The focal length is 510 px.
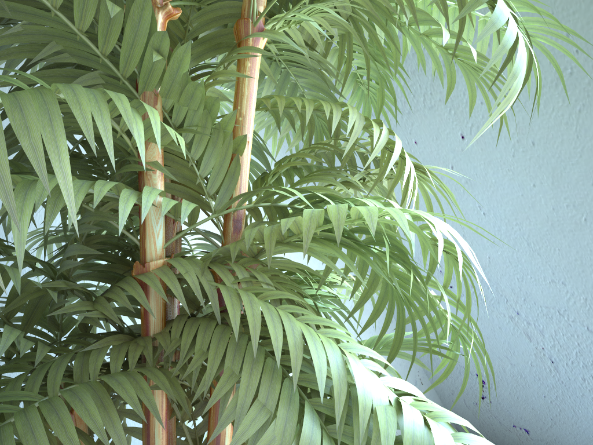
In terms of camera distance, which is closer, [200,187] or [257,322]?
[257,322]

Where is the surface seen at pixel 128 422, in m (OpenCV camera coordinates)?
(-0.51, 0.61, 1.57)

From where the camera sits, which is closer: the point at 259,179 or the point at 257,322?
the point at 257,322

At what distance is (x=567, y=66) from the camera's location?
3.60 ft

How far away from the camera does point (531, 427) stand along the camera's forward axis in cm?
201

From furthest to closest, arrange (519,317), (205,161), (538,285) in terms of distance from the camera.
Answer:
1. (519,317)
2. (538,285)
3. (205,161)

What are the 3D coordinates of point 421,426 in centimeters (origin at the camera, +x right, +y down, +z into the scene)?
(9, 14, 36)

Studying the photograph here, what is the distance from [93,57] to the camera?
0.46m

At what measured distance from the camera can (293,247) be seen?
1.64 ft

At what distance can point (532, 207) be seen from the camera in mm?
1380

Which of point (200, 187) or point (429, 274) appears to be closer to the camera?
point (200, 187)

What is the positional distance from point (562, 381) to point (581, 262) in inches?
22.2

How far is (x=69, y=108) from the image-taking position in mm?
465

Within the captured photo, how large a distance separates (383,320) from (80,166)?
1769mm

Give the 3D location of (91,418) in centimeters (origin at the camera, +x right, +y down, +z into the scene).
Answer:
(-14, 13, 35)

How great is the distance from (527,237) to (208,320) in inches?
48.1

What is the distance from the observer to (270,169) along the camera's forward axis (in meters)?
0.81

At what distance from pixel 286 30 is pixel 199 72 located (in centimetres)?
121

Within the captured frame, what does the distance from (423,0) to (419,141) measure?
0.86m

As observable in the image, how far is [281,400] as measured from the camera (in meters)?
0.38

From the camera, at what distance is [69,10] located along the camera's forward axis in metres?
0.44

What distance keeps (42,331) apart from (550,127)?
3.72ft

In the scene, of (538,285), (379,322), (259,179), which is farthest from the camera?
(379,322)
